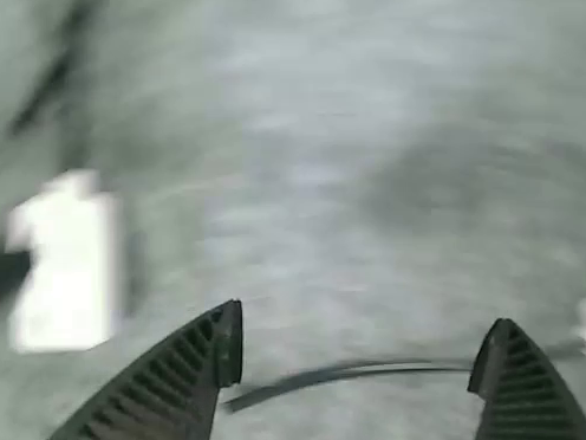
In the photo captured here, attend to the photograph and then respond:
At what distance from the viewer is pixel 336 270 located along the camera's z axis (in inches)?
7.70

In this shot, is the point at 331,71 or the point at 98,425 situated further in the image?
the point at 331,71

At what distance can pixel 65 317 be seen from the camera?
7.86 inches

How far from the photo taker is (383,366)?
0.199 m

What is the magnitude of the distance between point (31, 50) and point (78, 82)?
0.77 inches

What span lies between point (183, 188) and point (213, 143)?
0.064 ft

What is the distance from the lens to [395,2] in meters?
0.186

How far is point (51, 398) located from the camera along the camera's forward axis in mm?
203

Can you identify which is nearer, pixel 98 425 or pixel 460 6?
pixel 98 425

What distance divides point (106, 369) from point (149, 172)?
0.253ft

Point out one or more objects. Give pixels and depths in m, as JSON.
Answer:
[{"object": "white block", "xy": [67, 258], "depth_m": 0.198}, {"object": "thin black lead", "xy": [339, 368], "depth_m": 0.200}]

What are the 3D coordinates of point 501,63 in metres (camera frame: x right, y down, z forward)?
(0.072, -0.054, 0.187)

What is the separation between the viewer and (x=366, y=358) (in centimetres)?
19.9

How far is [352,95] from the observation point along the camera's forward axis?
7.45 inches

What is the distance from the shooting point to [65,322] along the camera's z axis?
20.0 centimetres

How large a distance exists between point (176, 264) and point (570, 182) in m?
0.145

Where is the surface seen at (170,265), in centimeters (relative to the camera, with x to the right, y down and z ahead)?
(-4.5, 1.7, 19.7)

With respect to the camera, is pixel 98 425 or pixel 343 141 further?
pixel 343 141
